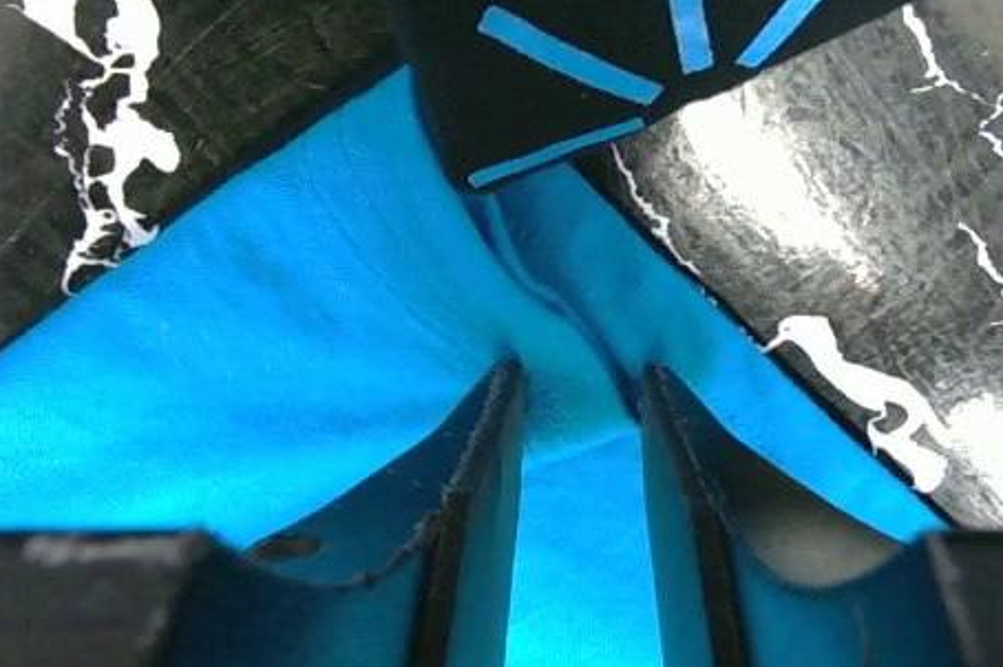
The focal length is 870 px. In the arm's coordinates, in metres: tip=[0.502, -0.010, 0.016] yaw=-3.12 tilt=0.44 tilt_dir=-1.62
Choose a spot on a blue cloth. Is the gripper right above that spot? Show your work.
Blue cloth: at (303, 325)
Going straight down, the gripper lands at: (579, 384)
Error right in the picture ≈ -0.045 m
Error up in the picture ≈ 0.013 m
Picture right, in the arm's axes = (cos(yaw), sin(yaw)) = (cos(-3.12), sin(-3.12)) = (-1.000, -0.022)
Picture up, in the arm's axes = (-sin(yaw), cos(yaw)) = (0.022, -1.000)
Move = error right × picture right + error up × picture up = -0.045 × (-1.000, -0.022) + 0.013 × (0.022, -1.000) = (0.045, -0.012) m
Target = tip + move = (0.502, -0.010) + (0.045, -0.012) = (0.547, -0.022) m
Length of the move = √(0.045² + (-0.012)²) = 0.047 m
Lined up (within 0.02 m)? 0.047 ≥ 0.02, so no
